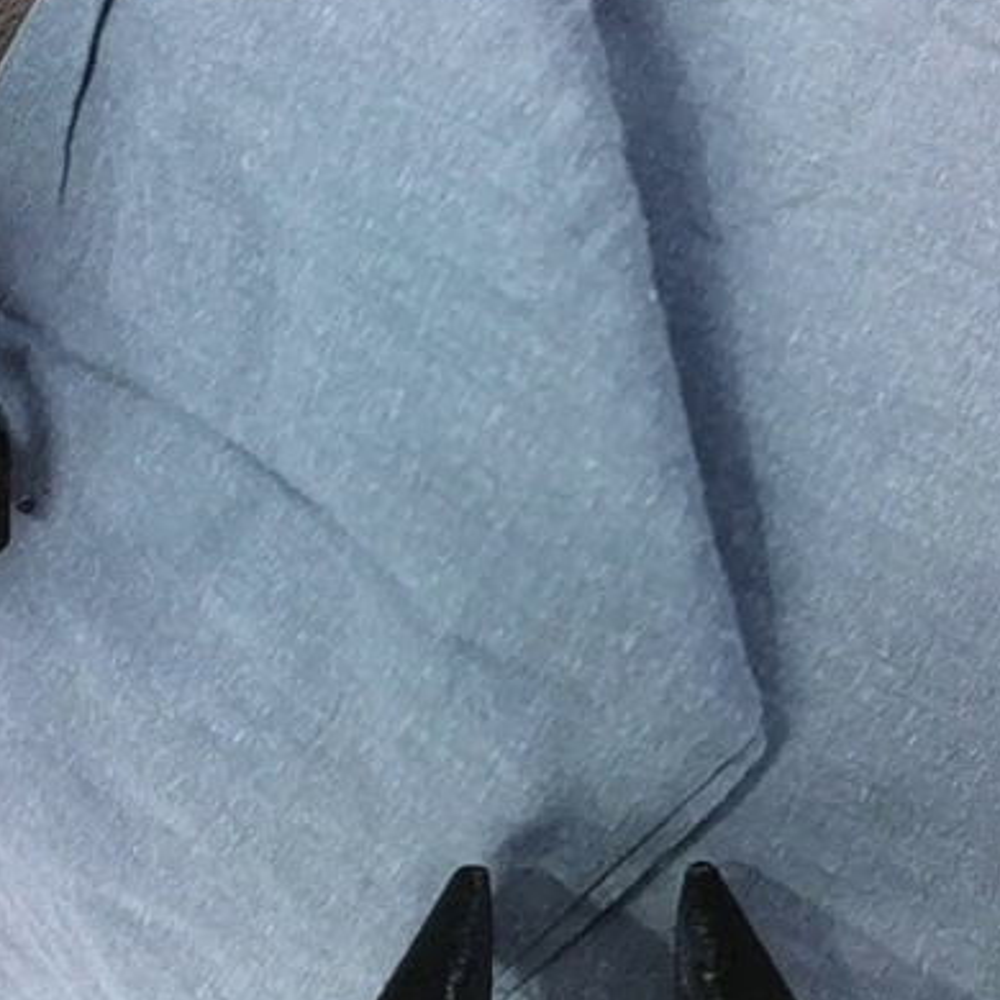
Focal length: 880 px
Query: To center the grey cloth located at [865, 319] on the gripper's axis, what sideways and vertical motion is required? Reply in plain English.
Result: In the gripper's frame, pointing the fingers straight at the grey cloth located at [865, 319] calls for a shift of 3.2 cm right and 6.0 cm up.
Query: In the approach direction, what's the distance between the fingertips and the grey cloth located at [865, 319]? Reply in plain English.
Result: Along the gripper's pointing direction, the grey cloth located at [865, 319] lies ahead of the fingertips by 3.2 cm.
